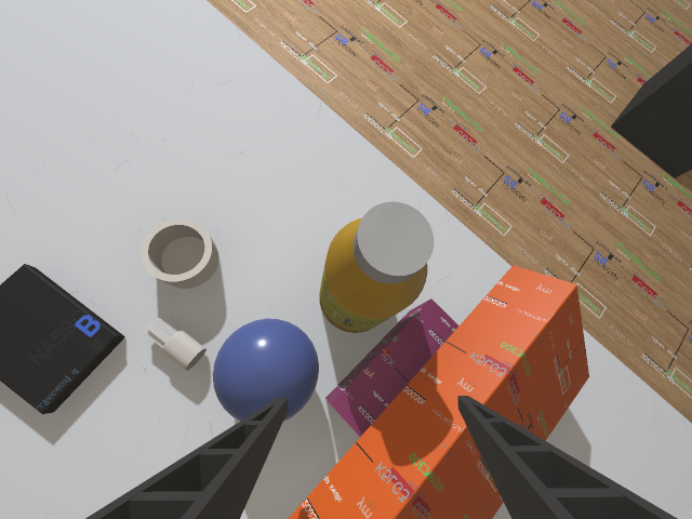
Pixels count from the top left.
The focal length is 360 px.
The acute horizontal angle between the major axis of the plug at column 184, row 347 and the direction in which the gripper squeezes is 36 degrees.
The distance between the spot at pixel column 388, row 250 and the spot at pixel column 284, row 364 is 86 millimeters.
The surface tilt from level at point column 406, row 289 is 64 degrees.
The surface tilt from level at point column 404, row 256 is 0 degrees.
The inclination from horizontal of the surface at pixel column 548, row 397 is 42 degrees.
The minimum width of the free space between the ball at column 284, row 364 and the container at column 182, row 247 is 43 millimeters.
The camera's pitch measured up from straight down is 18 degrees.
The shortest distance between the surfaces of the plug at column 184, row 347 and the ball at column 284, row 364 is 17 millimeters.
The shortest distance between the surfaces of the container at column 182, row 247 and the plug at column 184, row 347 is 21 millimeters.
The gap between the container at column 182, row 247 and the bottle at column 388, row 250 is 69 millimeters.
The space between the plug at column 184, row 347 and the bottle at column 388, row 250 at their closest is 74 millimeters.
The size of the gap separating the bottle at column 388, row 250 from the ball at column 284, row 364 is 18 millimeters.
